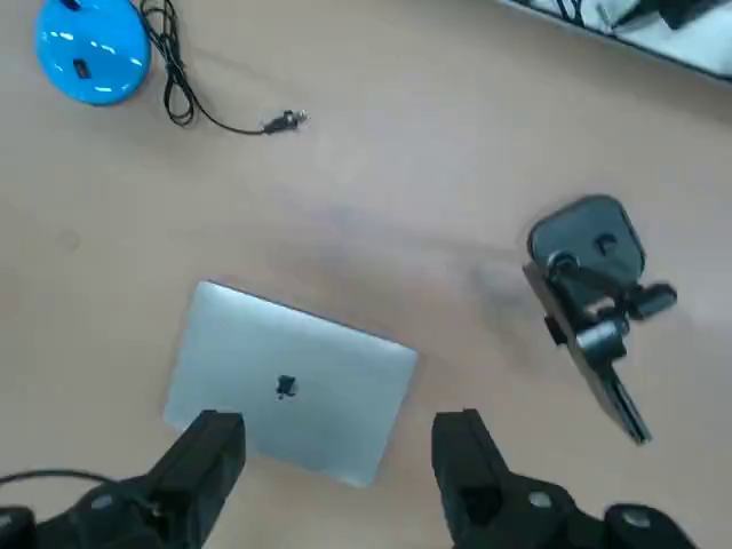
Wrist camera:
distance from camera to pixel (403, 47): 53.5 cm
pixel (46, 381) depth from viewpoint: 61.7 cm
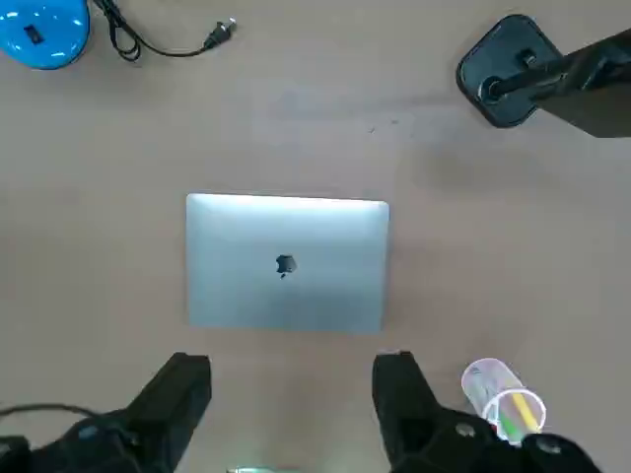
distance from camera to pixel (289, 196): 57.7 cm
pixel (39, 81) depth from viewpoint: 54.8 cm
